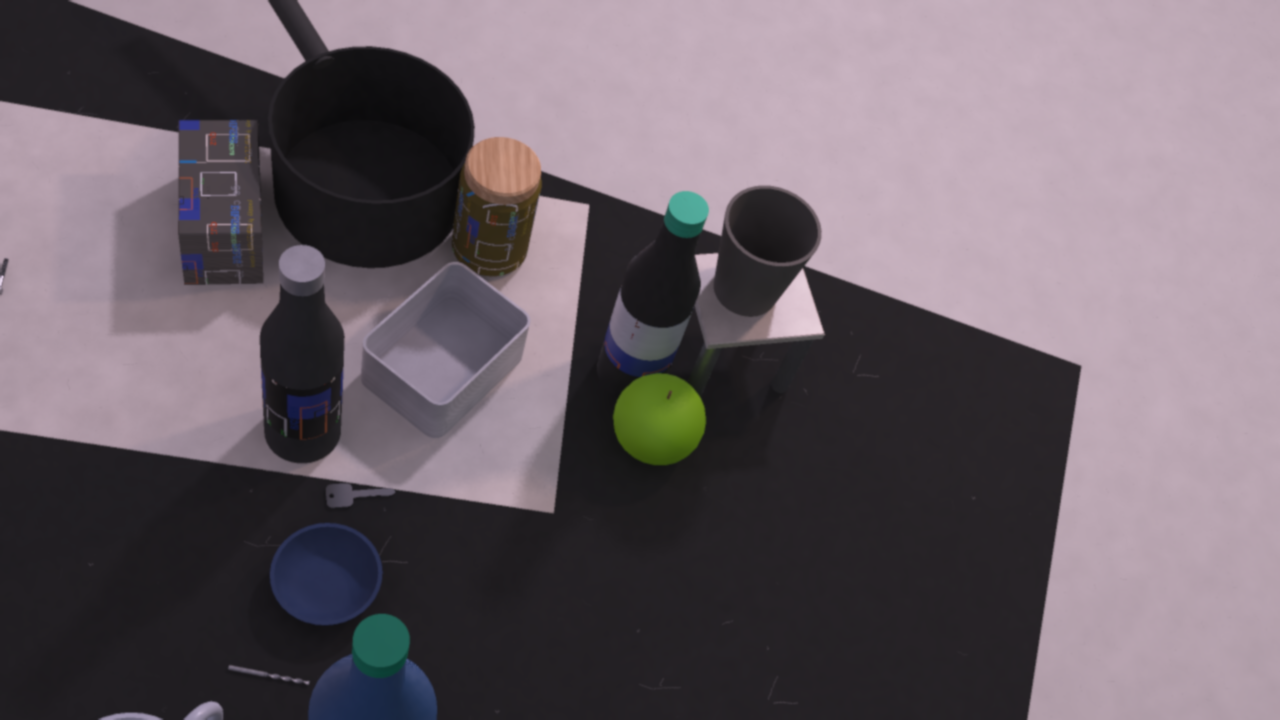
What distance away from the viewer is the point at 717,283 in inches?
47.41

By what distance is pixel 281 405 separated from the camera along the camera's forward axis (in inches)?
43.40

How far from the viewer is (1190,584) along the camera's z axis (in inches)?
87.20

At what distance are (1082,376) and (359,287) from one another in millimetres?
1462

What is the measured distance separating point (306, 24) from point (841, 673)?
703 millimetres

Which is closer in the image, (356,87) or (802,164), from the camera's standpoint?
(356,87)

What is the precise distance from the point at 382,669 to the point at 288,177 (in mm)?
547

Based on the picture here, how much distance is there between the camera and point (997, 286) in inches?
96.37

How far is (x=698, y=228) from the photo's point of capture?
42.82 inches

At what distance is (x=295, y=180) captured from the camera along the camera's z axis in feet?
3.972

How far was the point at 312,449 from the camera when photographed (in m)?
1.159

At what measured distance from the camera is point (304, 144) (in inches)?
52.52

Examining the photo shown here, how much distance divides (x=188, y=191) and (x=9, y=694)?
1.344ft

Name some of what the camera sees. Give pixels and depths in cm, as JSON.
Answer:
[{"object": "pot", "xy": [365, 149], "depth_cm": 134.4}, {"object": "bowl", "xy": [326, 574], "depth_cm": 112.7}]

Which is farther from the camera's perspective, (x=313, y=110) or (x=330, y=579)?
(x=313, y=110)

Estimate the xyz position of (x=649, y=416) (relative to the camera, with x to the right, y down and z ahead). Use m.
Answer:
(0.008, 0.045, 1.183)

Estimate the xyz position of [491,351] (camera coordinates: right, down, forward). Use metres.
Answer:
(-0.125, -0.007, 1.258)

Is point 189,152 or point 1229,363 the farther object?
point 1229,363
